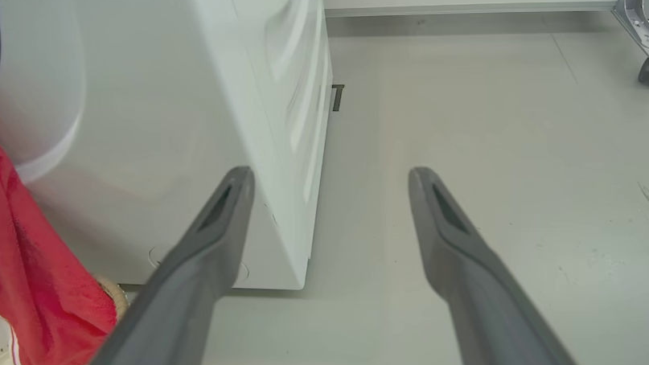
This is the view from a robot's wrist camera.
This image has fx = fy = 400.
Q: At what distance from the camera does the spot at [244, 61] appear? Use inches. Answer in JSON.
A: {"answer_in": 10.4}
Q: At what distance from the camera does the spot at [517, 216] appear? Use inches. Answer in JSON.
A: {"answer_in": 20.4}
Q: At what distance from the camera does the spot at [331, 274] appear? Use inches. Answer in JSON.
A: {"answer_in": 19.3}
Q: At what distance from the camera does the spot at [636, 332] appear? Use inches. Answer in JSON.
A: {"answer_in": 16.4}
Q: At what distance from the camera does the spot at [165, 38] appear? Use inches. Answer in JSON.
A: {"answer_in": 8.2}
Q: At what distance from the camera does the spot at [177, 9] appear? Use inches. Answer in JSON.
A: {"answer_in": 7.6}
Q: How far does the spot at [215, 165] sit from the spot at [517, 216]? Use inches. Answer in JSON.
A: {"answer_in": 15.9}
Q: Report the point-to-point distance between the spot at [177, 9] and the spot at [636, 332]. Use inches. Answer in JSON.
A: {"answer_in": 20.2}
